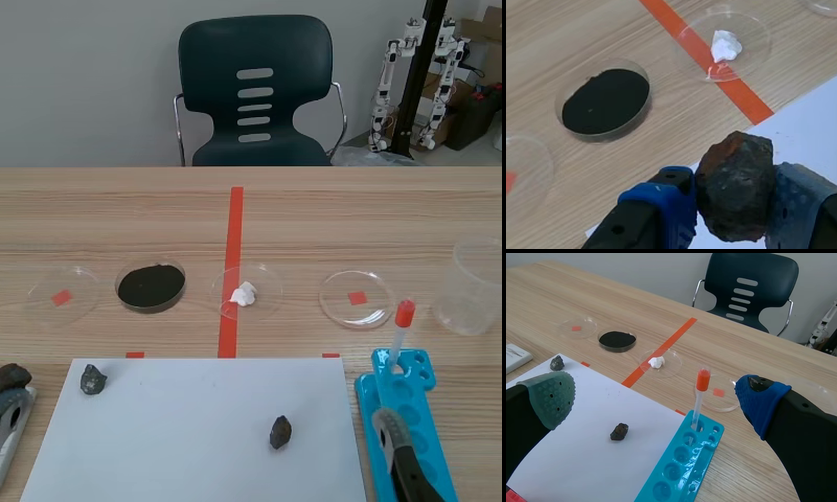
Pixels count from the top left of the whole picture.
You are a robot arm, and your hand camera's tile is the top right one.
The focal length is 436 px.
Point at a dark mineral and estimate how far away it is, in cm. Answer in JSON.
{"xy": [737, 176], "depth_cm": 12.4}
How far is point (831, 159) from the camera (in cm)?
32.5
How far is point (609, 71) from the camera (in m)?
0.41
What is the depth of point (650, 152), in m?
0.36
